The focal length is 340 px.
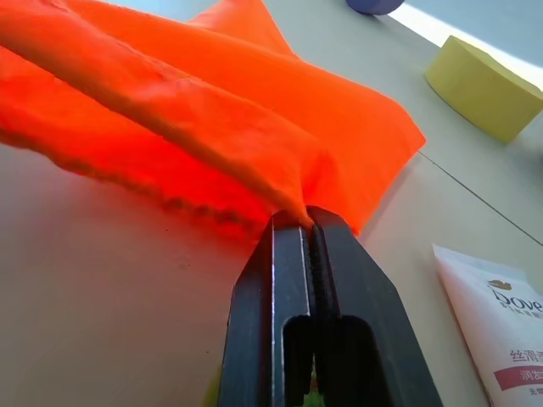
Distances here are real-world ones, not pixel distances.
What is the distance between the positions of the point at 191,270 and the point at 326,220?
0.199 feet

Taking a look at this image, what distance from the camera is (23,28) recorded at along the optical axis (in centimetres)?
7.2

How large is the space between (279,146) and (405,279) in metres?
0.106

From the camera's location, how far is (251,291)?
0.062m

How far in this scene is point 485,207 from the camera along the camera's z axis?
0.784ft

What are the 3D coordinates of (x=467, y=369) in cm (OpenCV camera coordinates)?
(8.1, 6.7, 13.4)

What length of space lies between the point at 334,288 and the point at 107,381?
0.229ft

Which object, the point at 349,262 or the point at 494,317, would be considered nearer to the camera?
the point at 349,262

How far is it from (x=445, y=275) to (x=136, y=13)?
0.587ft

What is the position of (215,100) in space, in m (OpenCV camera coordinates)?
(-0.013, -0.026, 0.086)

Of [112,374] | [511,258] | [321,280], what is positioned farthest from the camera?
[511,258]

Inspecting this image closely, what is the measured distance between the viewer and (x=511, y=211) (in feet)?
0.816

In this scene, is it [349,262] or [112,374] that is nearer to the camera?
[349,262]

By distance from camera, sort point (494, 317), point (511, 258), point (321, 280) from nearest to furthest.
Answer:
1. point (321, 280)
2. point (494, 317)
3. point (511, 258)

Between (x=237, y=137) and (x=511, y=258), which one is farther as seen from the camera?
(x=511, y=258)

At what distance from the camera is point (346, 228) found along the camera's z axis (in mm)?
73

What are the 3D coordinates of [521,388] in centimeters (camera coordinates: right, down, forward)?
(9.2, 6.7, 12.1)

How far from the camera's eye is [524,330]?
13.9 centimetres

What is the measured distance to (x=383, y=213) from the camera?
187 millimetres

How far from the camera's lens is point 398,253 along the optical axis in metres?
0.168

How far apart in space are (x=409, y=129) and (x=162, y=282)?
18.1cm

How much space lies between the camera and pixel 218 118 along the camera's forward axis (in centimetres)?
8.2

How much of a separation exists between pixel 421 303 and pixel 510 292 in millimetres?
49
